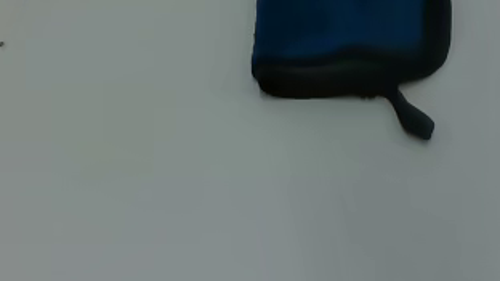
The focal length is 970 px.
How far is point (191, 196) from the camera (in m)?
0.533
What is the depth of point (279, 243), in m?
0.516
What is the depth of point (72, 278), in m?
0.512
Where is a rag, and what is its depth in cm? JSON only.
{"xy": [351, 12], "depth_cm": 56.6}
